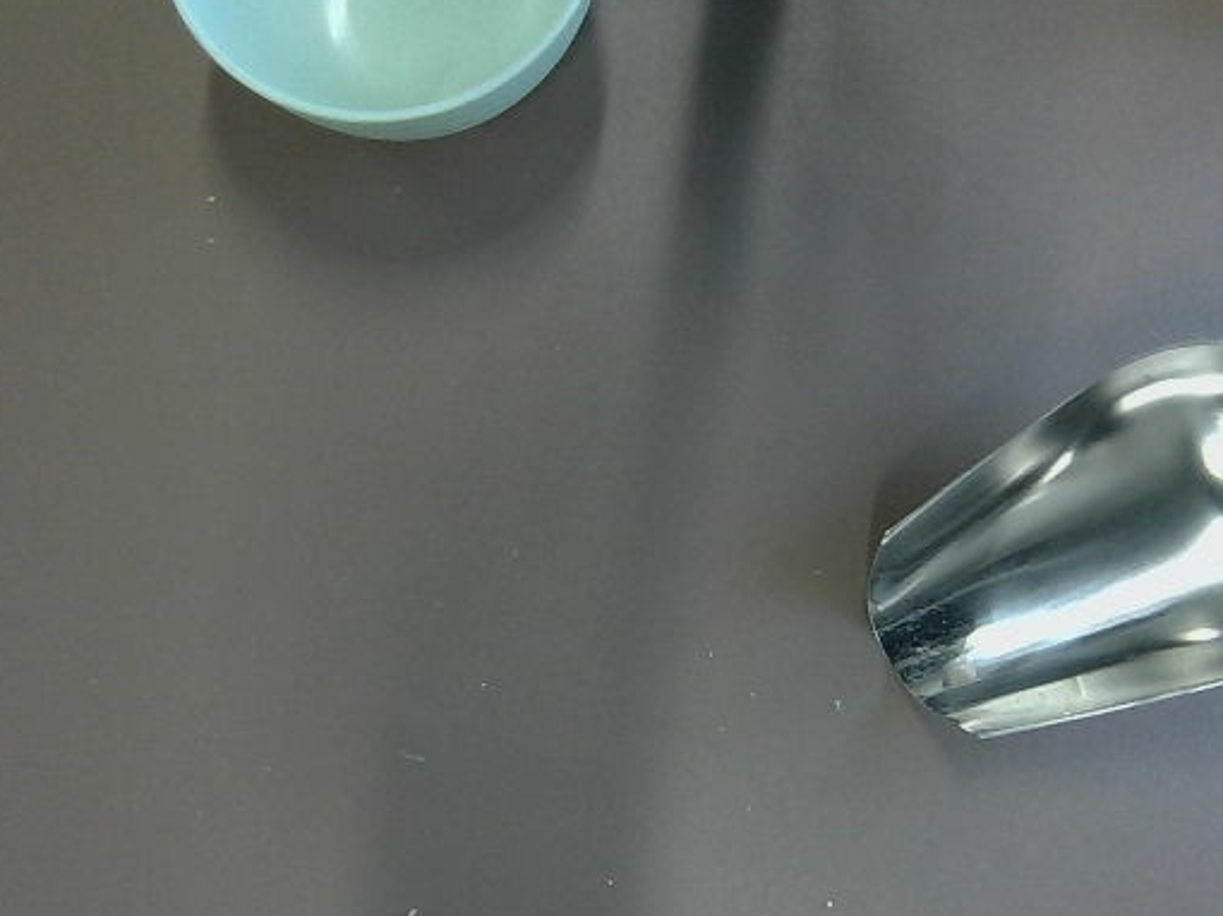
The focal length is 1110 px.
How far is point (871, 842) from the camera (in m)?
0.35
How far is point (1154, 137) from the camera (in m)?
0.36
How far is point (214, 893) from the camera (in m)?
0.36
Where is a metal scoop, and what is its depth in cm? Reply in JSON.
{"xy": [1188, 528], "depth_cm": 32.8}
